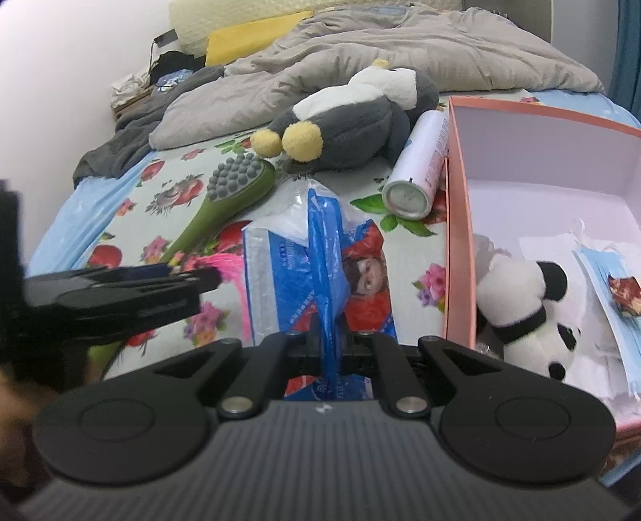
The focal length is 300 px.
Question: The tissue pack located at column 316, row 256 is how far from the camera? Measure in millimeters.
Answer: 148

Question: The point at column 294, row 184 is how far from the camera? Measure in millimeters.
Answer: 431

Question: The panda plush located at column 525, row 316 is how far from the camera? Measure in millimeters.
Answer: 170

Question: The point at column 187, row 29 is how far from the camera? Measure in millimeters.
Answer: 1352

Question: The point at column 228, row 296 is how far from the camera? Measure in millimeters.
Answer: 319

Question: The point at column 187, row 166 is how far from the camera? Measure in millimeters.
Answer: 533

